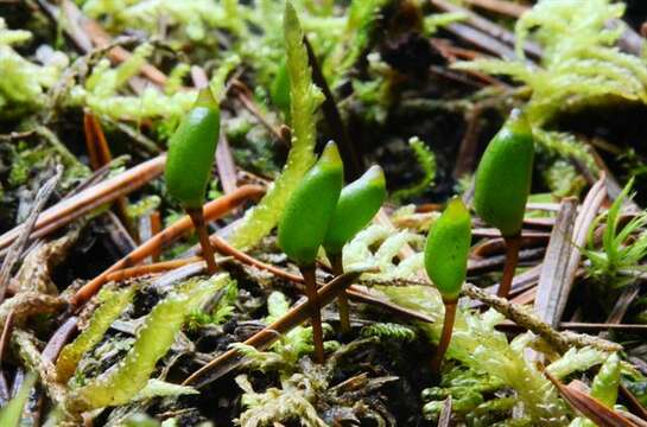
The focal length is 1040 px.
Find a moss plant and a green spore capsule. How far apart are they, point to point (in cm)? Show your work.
Moss plant: at (312, 225), depth ≈ 4.9 cm
Green spore capsule: at (506, 176), depth ≈ 5.1 cm
Difference in the image plane ≈ 1.0 cm
Depth difference = 5.1 - 4.9 = 0.2 cm
Distance = sqrt(difference in the image plane^2 + depth difference^2) = sqrt(1.0^2 + 0.2^2) = 1.0 cm
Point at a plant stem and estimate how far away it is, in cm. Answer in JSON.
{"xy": [314, 310], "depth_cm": 5.2}
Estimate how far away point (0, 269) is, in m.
0.059
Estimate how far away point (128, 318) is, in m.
0.056
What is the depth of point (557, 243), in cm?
6.0
